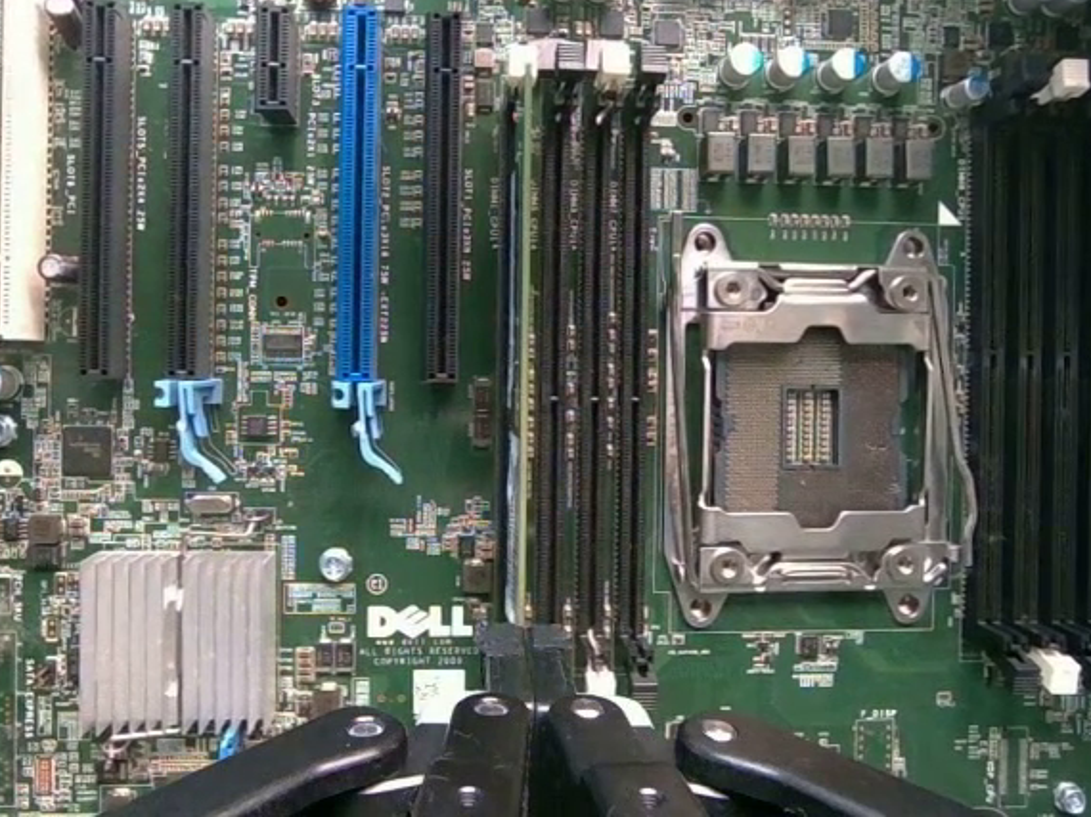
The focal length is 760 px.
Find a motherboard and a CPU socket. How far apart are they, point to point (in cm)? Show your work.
Motherboard: pixel (383, 280), depth ≈ 19.3 cm
CPU socket: pixel (808, 406), depth ≈ 19.7 cm
Offset in the image plane ≈ 11.5 cm
Depth offset = 19.7 - 19.3 = 0.4 cm
Straight-line distance = sqrt(offset in the image plane^2 + depth offset^2) = sqrt(11.5^2 + 0.4^2) = 11.5 cm
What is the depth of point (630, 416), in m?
0.194
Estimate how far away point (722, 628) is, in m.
0.198
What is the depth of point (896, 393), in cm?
19.8
